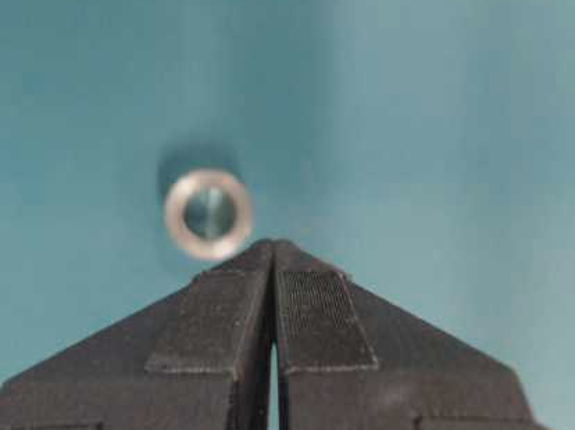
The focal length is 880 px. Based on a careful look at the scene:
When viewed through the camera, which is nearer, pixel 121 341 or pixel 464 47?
pixel 121 341

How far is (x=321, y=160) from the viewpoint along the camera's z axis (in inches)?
9.03

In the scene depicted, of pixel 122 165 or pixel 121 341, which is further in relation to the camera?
pixel 122 165

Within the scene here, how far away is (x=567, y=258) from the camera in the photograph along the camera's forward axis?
23.2 cm

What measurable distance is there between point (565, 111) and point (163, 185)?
0.107m

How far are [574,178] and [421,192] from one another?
4.1cm

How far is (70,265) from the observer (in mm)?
227

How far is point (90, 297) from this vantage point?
227 mm

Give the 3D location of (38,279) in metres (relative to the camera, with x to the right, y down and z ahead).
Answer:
(-0.064, 0.017, 0.227)

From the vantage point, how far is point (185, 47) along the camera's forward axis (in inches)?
8.98

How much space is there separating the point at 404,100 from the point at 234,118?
45 mm

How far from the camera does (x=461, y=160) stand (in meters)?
0.231

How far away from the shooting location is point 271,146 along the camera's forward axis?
22.9cm

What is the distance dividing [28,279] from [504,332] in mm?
124

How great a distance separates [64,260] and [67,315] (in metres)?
0.014

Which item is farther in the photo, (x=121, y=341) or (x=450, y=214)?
(x=450, y=214)

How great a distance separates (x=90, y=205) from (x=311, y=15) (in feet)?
0.247

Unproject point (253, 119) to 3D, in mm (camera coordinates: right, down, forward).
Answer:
(-9, -25, 228)

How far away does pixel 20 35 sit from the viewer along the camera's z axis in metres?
0.227

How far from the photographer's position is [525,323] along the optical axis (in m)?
0.231

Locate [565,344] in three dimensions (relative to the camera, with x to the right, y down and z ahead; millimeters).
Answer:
(73, 34, 231)
